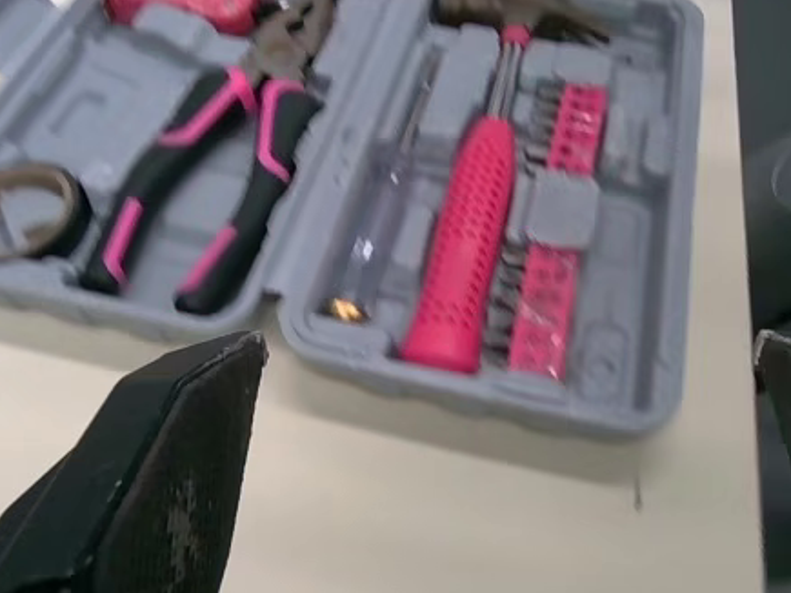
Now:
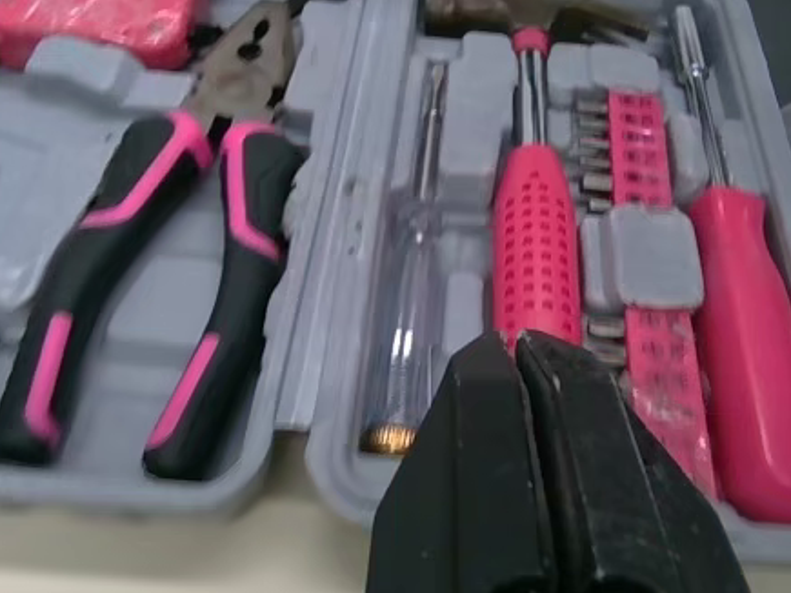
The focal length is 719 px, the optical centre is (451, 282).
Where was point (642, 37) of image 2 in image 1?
[606, 41]
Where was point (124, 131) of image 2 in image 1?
[194, 78]
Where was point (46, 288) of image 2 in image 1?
[127, 182]
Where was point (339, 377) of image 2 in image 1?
[310, 263]
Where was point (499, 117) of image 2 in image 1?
[473, 94]
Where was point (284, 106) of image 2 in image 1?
[313, 71]
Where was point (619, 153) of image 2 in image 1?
[560, 131]
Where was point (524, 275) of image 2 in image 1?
[458, 211]
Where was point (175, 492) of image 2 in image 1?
[191, 320]
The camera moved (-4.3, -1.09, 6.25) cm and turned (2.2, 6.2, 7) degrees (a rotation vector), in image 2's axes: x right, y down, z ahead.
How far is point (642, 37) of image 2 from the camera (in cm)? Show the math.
Same point in image 1: (606, 41)
Lens distortion: small
With the camera's turn undone = (606, 41) rotated by (-2.2, -6.2, -7) degrees = (497, 63)
Parallax in x = 497 - 642 = -145 px
Pixels from centre = 497 - 451 = 46 px
Depth = (focal length * move right - pixels from centre * move ahead) / parallax = (719 * (-4.3) - 46 * 6.25) / (-145) = (-3091.7 - 287.5) / (-145) = -3379.2 / (-145) = 23.3 cm
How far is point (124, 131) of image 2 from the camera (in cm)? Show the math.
Same point in image 1: (194, 78)
Lens distortion: small
With the camera's turn undone = (194, 78) rotated by (-2.2, -6.2, -7) degrees = (83, 137)
Parallax in x = 83 - 124 = -41 px
Pixels from centre = 83 - 451 = -368 px
Depth = (focal length * move right - pixels from centre * move ahead) / parallax = (719 * (-4.3) - (-368) * 6.25) / (-41) = (-3091.7 - (-2300)) / (-41) = -791.7 / (-41) = 19.3 cm
